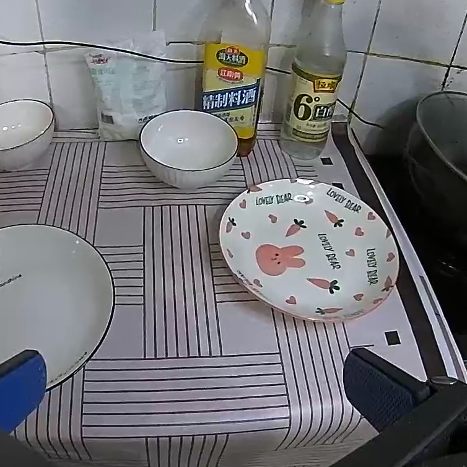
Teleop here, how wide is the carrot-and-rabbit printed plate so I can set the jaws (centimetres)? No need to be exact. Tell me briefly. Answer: I'd say 21 centimetres.
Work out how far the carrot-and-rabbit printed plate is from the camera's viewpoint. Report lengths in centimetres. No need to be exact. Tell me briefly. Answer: Roughly 52 centimetres.
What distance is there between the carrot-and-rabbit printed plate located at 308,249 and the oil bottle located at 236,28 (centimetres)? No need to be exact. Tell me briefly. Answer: The distance is about 28 centimetres.
